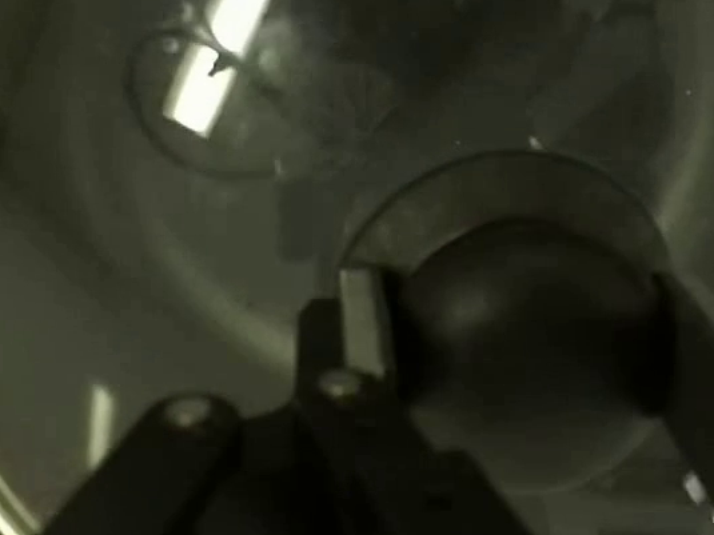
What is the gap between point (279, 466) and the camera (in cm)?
11.9

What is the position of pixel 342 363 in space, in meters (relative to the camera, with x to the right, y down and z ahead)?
(-0.002, 0.014, 0.141)

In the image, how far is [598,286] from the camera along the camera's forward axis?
0.16 m

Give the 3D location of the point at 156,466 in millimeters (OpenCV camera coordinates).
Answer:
(-22, 22, 109)

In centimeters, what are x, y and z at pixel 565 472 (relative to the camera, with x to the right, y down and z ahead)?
(3.4, 3.4, 16.5)

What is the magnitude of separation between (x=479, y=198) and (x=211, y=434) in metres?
0.07

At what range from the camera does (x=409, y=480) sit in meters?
0.10

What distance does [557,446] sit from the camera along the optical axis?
0.532 ft

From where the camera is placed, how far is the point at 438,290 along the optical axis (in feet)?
0.52

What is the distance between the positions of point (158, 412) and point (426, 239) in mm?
65

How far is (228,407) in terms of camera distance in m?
0.12

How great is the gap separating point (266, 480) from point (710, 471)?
0.231ft

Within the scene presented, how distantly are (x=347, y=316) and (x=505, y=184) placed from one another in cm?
4.0

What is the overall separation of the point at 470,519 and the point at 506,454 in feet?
0.22

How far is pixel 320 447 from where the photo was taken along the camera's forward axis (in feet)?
0.38

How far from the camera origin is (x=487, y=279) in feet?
0.51

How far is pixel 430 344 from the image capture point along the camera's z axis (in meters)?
0.16
